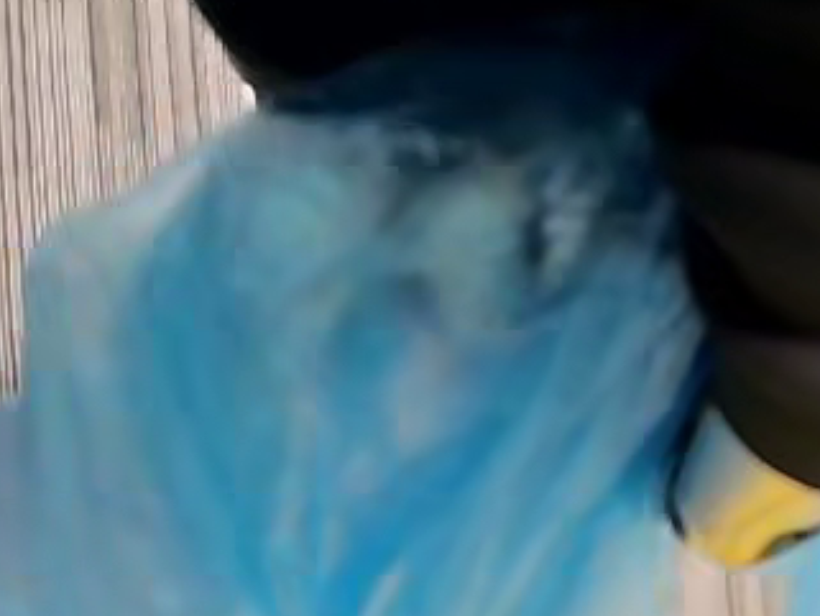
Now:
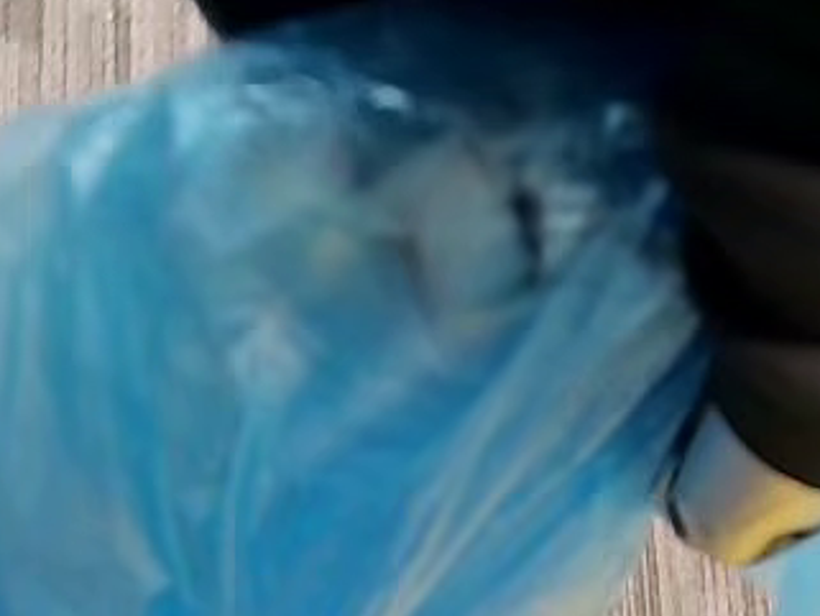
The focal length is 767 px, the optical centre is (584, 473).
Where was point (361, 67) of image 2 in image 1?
moved
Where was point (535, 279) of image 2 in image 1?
moved
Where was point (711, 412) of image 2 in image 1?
on the gripper
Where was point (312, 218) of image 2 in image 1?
moved
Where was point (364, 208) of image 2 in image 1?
moved
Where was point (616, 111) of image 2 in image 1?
moved
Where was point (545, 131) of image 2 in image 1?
moved
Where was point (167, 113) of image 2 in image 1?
moved
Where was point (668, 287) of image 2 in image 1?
moved
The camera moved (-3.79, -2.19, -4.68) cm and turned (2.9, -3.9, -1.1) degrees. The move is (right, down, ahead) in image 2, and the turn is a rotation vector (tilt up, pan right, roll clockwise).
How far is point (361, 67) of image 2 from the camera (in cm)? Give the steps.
Match in image 1: it moved, so can't triangulate
Estimated depth ≈ 7.1 cm
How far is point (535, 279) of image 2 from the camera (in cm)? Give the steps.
Match in image 1: it moved, so can't triangulate
Estimated depth ≈ 7.5 cm
